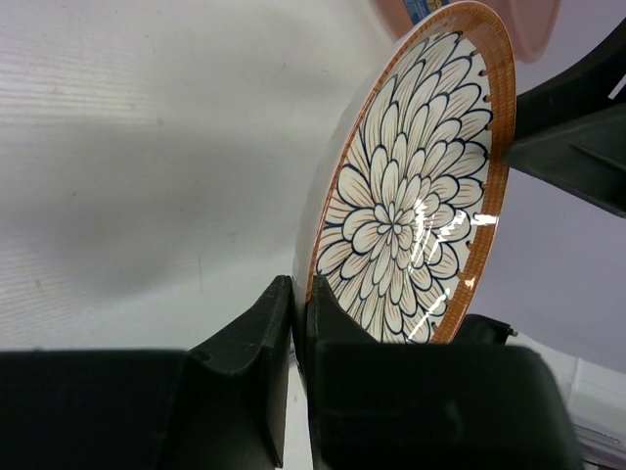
Give me the depth of the plate near 411,196. (in m) Round it. Answer in JSON.
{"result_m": 0.21}
How far into the scene is pixel 73,278, counting from the camera in m? Round it. Answer in JSON.
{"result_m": 0.24}
Work out how much farther pixel 61,62 lies from the camera than pixel 389,74 does. (in m) Round it. Answer in JSON.
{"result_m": 0.08}
Find which of pixel 60,173 and pixel 544,336 lies farther from the camera. Answer in JSON.
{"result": "pixel 544,336"}
Check: pixel 511,67 nearer than 0.08 m to camera? Answer in JSON.
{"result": false}
Find the real distance, not the image one, between the plate near 411,196 and pixel 60,173. (in m) Round it. Answer in JSON.
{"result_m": 0.21}
What's the distance to pixel 100,136 from the camera position in m? Round it. Answer in JSON.
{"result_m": 0.25}
